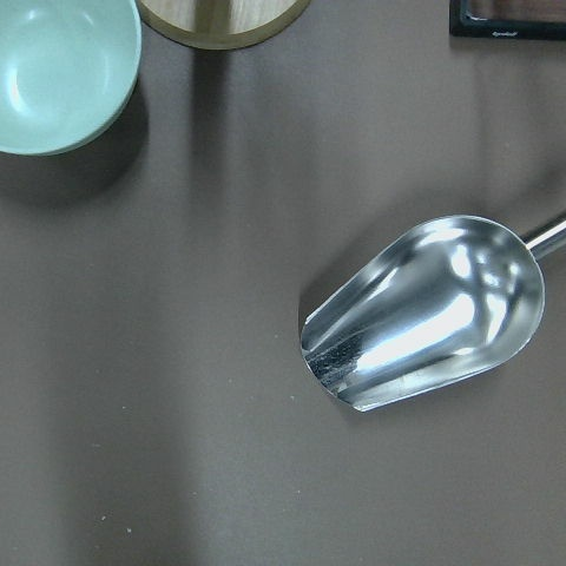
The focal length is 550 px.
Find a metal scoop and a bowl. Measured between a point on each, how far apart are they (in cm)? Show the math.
Metal scoop: at (447, 303), depth ≈ 34.3 cm
Bowl: at (31, 77), depth ≈ 37.0 cm
Difference in the image plane ≈ 31.1 cm
Depth difference = 37.0 − 34.3 = 2.7 cm
Total distance = √(difference in the image plane² + depth difference²) = √(31.1² + 2.7²) = 31.2 cm
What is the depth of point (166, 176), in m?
0.374
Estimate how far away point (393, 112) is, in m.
0.371
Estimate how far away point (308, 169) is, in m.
0.372
